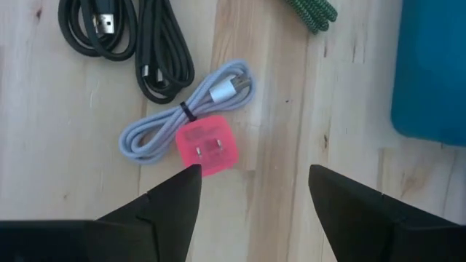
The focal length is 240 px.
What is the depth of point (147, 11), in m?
0.154
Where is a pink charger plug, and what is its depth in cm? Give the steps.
Location: (205, 148)
Endpoints: (197, 119), (216, 172)
Span in pixels = sqrt((216 - 197)^2 + (172 - 119)^2) = 56 px
Physical span ≈ 3.4 cm
Distance from the camera = focal length * physical span / span in pixels = 240 * 3.4 / 56 = 14.6 cm
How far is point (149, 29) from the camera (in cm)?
15.3
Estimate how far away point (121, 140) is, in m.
0.164
